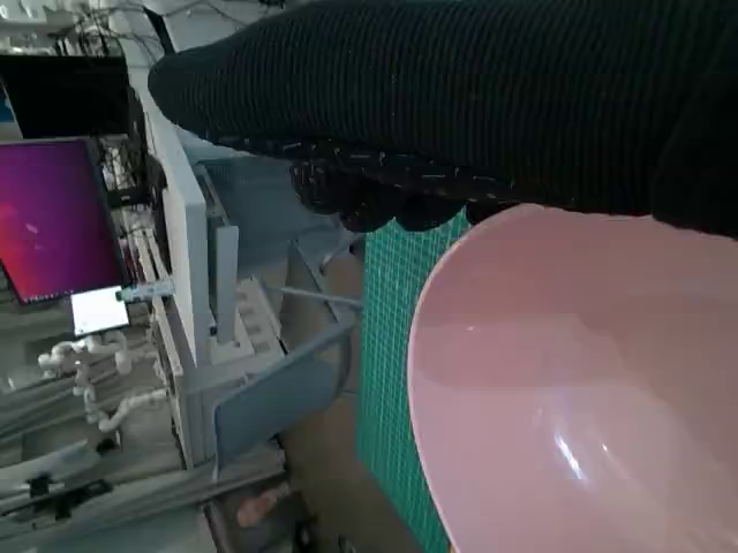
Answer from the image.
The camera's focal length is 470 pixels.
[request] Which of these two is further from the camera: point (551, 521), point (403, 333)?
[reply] point (403, 333)
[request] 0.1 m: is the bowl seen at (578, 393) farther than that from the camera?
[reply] yes
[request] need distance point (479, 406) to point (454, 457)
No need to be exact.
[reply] approx. 0.03 m
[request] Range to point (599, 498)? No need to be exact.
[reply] approx. 0.24 m
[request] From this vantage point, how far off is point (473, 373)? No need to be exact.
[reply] approx. 0.24 m
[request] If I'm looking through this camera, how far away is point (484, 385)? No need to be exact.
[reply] approx. 0.24 m
